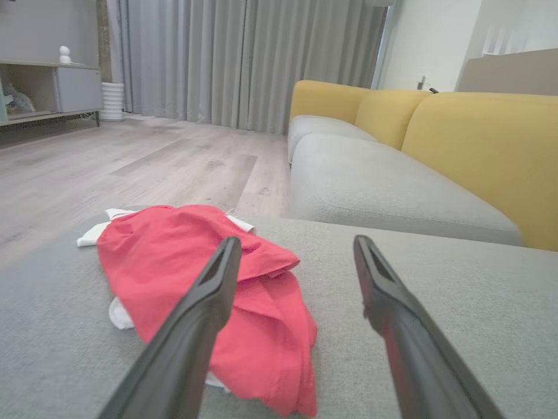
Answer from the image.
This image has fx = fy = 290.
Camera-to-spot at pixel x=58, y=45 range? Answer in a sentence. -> I'd estimate 2.41 meters.
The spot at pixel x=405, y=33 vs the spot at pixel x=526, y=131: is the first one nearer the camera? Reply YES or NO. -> NO
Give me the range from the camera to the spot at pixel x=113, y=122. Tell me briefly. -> 2.86 meters or so.
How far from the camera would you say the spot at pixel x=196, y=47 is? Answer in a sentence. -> I'd estimate 3.29 meters.
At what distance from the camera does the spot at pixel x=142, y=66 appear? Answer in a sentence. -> The camera is 3.36 meters from the spot at pixel x=142, y=66.
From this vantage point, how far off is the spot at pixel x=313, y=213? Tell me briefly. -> Looks like 0.69 meters.
